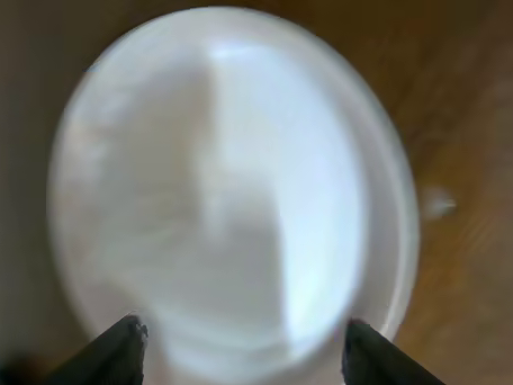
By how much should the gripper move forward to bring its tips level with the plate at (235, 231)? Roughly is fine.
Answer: 3 in.
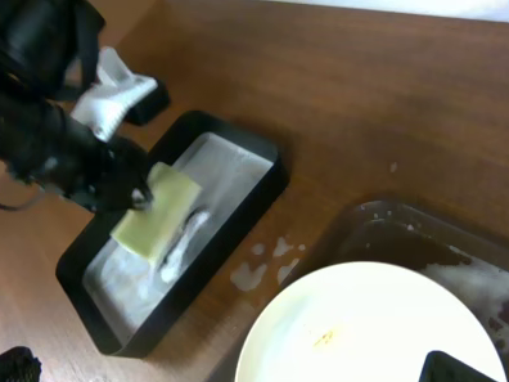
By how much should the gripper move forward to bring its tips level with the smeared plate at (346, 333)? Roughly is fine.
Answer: 7 in.
